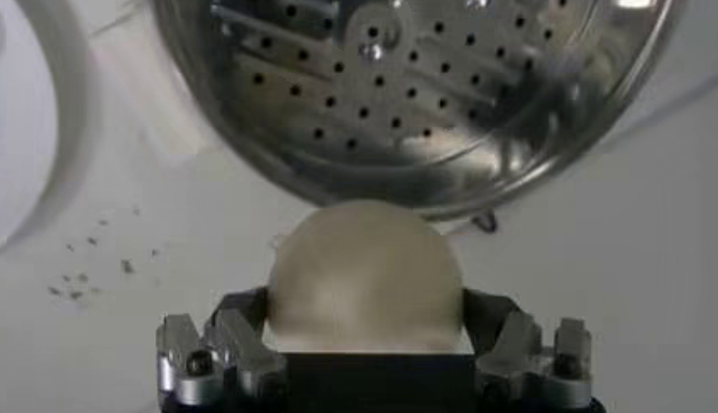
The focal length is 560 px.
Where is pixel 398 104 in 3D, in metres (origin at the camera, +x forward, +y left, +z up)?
(0.373, -0.027, 0.069)

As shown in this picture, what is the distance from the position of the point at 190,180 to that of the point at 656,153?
1.659ft

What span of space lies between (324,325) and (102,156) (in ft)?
1.155

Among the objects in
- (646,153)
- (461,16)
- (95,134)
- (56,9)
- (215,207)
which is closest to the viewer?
(461,16)

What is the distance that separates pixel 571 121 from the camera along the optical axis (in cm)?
34.0

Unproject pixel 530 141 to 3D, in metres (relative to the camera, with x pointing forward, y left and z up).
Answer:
(0.350, -0.108, 0.041)

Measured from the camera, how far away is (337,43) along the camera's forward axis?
0.347m

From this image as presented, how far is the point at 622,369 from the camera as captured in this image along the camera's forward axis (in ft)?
2.557

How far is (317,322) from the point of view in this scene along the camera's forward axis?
0.718 ft

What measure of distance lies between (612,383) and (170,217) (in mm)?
632

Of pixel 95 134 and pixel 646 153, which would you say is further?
pixel 646 153

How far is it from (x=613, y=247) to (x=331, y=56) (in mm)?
483

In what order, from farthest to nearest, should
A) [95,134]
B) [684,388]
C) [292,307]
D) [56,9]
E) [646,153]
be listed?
[684,388] > [646,153] > [95,134] > [56,9] > [292,307]

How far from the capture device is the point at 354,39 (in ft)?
1.143

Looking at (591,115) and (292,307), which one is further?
(591,115)

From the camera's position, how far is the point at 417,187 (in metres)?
0.357

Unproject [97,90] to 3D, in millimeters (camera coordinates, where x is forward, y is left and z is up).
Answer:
(457, 223, 98)

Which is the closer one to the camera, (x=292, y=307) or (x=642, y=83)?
(x=292, y=307)

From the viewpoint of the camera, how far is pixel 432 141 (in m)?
0.388

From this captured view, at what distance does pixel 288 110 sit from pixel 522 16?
16.8 cm

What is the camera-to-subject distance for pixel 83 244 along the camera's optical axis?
513mm

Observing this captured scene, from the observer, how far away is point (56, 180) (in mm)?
481

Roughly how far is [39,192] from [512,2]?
40.6 cm
